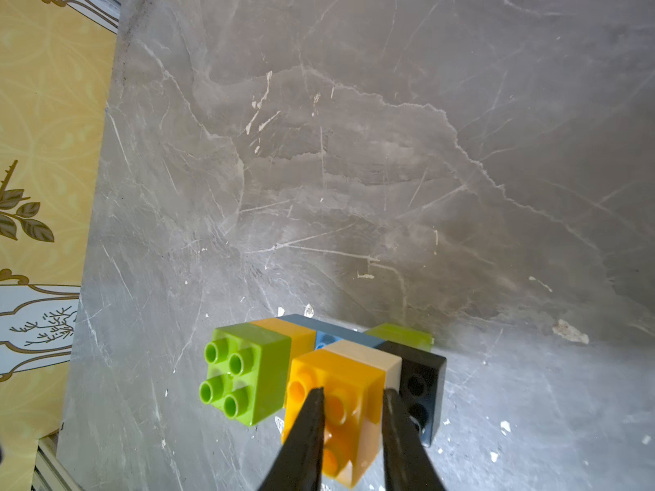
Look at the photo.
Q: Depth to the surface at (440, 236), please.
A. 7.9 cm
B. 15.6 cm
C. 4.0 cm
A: B
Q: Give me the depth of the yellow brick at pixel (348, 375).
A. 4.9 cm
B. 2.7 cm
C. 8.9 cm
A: C
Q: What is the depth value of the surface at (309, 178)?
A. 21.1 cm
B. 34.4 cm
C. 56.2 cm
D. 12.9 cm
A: A
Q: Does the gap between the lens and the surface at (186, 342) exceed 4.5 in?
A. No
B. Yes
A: B
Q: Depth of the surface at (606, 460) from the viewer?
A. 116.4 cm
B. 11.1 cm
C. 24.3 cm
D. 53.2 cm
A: B
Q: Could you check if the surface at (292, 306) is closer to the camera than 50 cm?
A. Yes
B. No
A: A
